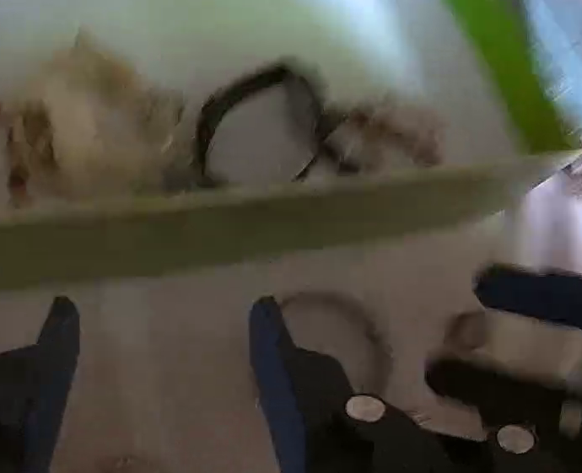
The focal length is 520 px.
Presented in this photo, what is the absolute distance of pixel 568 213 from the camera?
1.036 feet

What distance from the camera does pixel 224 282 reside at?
207mm

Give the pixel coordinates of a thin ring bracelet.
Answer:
(330, 296)

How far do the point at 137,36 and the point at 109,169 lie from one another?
0.096 meters

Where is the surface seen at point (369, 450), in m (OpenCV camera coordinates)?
(0.014, 0.034, 0.077)

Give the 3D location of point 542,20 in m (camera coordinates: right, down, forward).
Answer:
(0.245, -0.184, 0.411)

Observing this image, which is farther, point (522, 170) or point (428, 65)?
point (428, 65)

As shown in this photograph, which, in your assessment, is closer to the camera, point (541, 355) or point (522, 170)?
point (522, 170)

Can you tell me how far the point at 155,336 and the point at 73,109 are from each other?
89 mm

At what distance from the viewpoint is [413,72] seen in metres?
0.301

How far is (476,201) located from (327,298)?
0.277 ft

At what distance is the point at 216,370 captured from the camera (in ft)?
0.634

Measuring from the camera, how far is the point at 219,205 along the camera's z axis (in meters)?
0.142

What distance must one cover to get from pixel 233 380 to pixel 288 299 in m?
0.042

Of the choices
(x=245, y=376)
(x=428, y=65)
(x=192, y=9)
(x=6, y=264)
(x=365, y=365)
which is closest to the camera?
(x=6, y=264)

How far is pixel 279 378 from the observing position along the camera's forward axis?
0.321 ft

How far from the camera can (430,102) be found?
29.6 centimetres

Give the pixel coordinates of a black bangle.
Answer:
(211,114)

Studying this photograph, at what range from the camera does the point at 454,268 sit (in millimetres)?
259
